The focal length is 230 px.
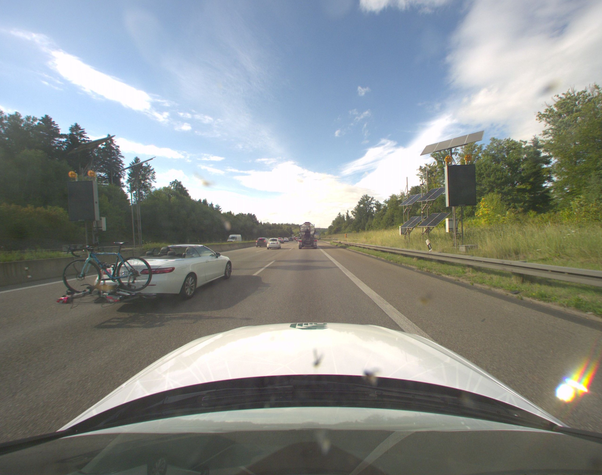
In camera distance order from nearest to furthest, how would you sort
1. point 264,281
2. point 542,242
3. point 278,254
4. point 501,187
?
1. point 264,281
2. point 542,242
3. point 278,254
4. point 501,187

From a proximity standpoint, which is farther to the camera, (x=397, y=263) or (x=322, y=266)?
(x=397, y=263)

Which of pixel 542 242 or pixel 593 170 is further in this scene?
pixel 593 170

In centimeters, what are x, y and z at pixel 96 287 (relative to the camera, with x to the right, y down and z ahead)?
(-357, 86, 406)

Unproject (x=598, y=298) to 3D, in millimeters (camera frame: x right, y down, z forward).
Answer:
(5944, 1208, 4418)

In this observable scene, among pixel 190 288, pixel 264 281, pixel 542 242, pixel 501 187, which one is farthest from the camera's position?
pixel 501 187

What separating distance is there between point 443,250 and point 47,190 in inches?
2655

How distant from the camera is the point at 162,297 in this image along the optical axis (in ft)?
15.9

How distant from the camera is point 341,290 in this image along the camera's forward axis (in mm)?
6463

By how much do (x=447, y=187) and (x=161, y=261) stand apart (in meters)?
12.7

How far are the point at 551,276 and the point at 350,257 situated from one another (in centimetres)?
1150

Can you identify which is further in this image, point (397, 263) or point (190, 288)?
point (397, 263)

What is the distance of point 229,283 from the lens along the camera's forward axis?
26.1ft

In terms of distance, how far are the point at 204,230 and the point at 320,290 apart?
226 ft

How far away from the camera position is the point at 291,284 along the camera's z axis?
7.48 metres

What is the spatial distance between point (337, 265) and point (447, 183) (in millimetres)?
6965

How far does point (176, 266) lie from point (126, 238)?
49.6 meters

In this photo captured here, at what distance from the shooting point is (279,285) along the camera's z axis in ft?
24.0

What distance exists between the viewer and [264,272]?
1015cm

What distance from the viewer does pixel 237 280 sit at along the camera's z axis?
8295mm

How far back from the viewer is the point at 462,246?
1086 centimetres

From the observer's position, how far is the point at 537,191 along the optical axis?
40.8 meters

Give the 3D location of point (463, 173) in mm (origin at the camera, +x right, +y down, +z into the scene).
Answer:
(8198, -3179, 11254)
